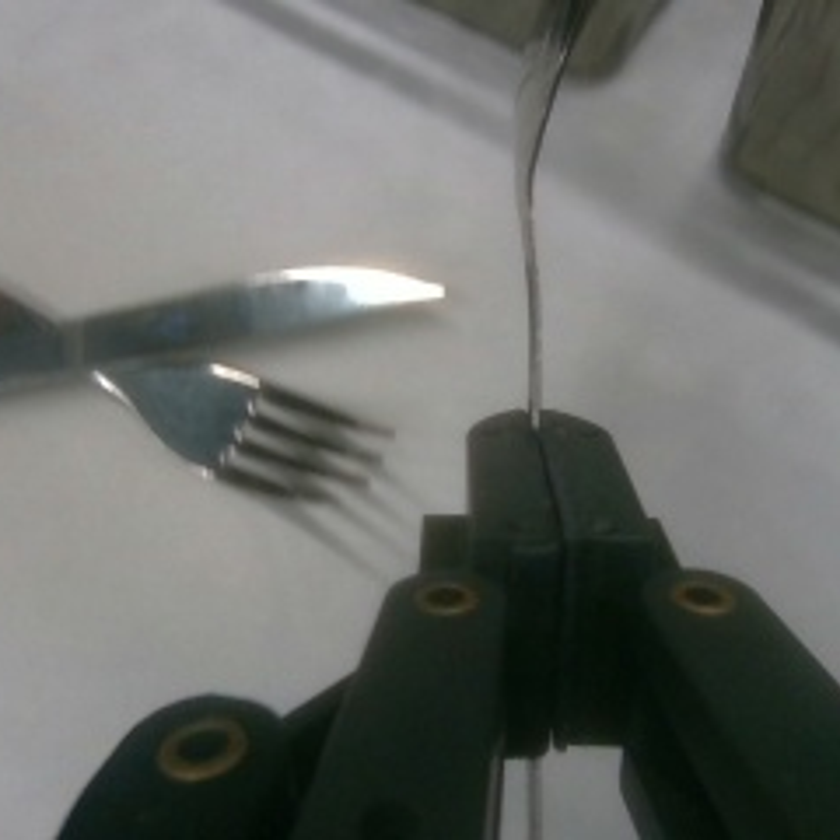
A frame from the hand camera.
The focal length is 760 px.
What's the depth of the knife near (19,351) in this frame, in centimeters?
around 17.0 centimeters
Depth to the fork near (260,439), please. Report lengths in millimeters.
around 164 millimeters
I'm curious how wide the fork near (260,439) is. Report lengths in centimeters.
around 2.4 centimeters
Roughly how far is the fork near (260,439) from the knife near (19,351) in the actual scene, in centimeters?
around 6.0 centimeters
